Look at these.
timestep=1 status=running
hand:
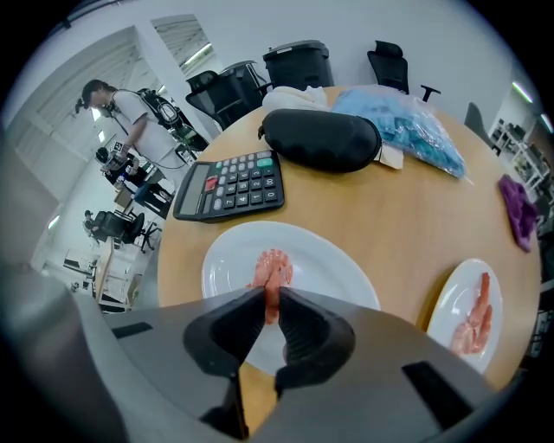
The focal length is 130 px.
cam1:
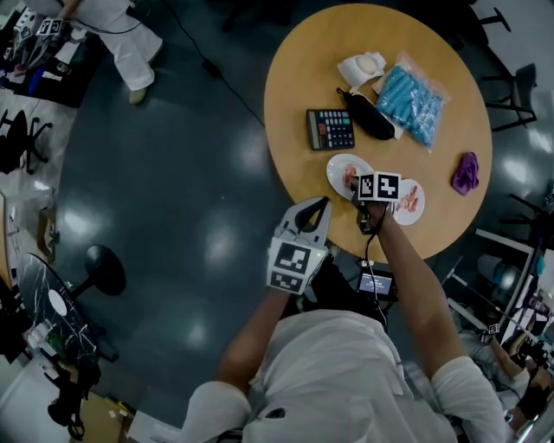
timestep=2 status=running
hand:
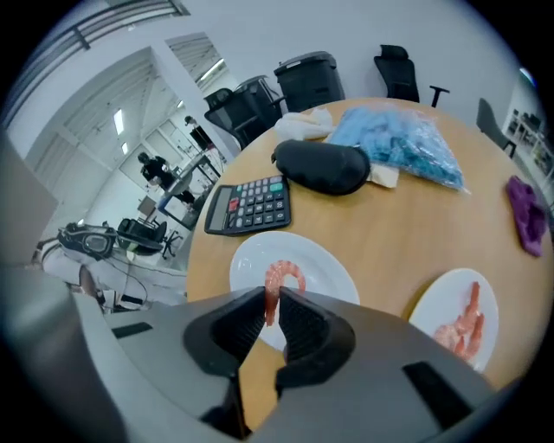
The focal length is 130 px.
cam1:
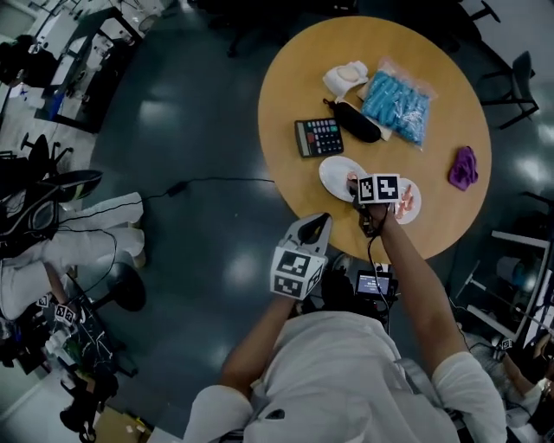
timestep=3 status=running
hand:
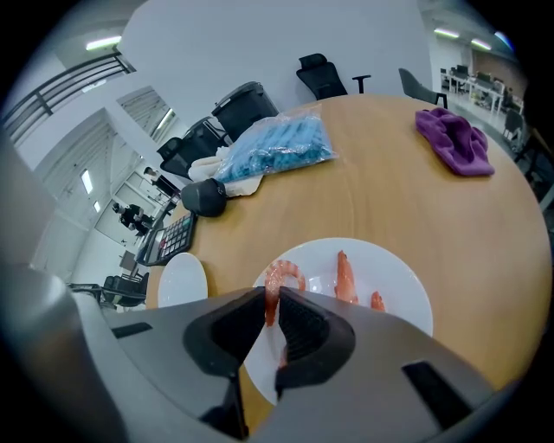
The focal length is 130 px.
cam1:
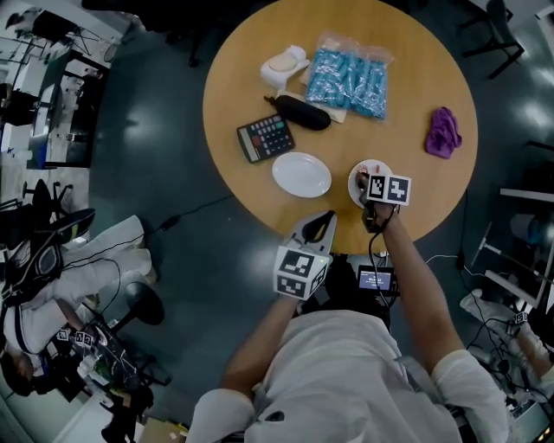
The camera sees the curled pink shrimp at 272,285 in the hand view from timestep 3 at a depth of 113 millimetres.
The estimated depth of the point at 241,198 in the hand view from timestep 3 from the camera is 237 millimetres.
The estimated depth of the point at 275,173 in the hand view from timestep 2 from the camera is 273 millimetres.
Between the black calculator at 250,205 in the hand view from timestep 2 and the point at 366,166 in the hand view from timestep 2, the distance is 180 millimetres.
